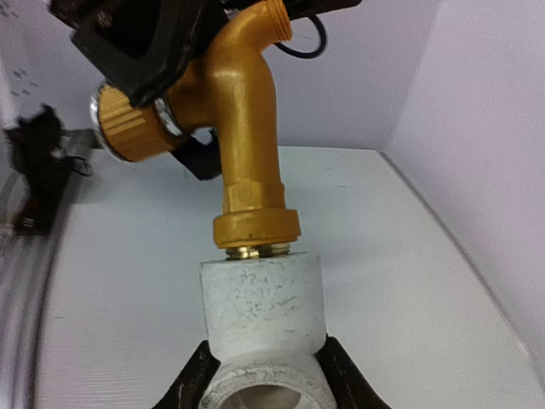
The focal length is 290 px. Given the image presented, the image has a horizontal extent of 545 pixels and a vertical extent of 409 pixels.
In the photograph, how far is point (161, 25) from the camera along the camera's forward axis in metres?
0.087

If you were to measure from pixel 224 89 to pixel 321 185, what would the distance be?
19.85 inches

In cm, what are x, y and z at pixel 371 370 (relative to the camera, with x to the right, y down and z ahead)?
(12.7, 19.9, 30.0)

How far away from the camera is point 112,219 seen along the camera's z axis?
0.447 metres

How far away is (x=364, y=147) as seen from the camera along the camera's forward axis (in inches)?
28.92

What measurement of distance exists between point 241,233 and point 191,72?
60 millimetres

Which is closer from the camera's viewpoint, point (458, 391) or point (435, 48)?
point (458, 391)

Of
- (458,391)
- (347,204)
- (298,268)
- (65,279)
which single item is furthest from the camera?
(347,204)

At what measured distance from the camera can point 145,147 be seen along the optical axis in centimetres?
10.4

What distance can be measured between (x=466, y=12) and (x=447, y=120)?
0.920 ft

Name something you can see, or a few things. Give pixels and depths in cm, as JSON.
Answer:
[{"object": "fitting", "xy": [261, 312], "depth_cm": 7.5}, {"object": "faucet", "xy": [244, 128], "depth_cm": 8.8}]

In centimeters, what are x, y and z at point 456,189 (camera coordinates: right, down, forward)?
(44.8, -3.6, 59.4)

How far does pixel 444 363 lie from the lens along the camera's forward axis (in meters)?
0.303

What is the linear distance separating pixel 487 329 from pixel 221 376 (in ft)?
1.569

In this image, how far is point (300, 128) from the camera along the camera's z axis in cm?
66.4

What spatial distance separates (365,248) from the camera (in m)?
0.457

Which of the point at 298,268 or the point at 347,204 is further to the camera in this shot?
the point at 347,204

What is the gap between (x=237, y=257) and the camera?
83 millimetres
